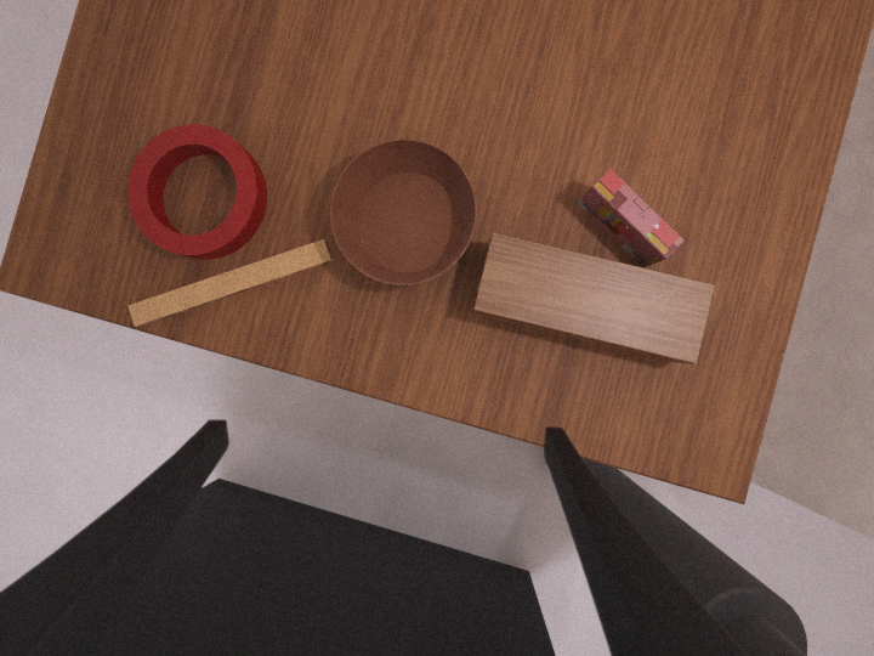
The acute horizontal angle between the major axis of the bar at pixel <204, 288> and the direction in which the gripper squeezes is 20 degrees.
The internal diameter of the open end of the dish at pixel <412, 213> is 11.2 cm.
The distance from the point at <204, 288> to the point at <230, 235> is 5.4 cm.
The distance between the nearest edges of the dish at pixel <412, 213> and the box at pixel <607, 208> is 8.7 cm.
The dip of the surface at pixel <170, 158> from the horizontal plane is 89 degrees.
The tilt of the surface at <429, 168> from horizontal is 63 degrees.
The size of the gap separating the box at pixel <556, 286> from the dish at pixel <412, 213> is 1.4 cm.
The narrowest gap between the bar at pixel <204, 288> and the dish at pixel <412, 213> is 2.5 cm.
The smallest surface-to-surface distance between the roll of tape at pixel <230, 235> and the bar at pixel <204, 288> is 1.5 cm.
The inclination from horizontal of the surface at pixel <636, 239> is 89 degrees.
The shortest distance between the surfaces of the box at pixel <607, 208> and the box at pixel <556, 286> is 0.9 cm.
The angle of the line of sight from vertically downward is 3 degrees.
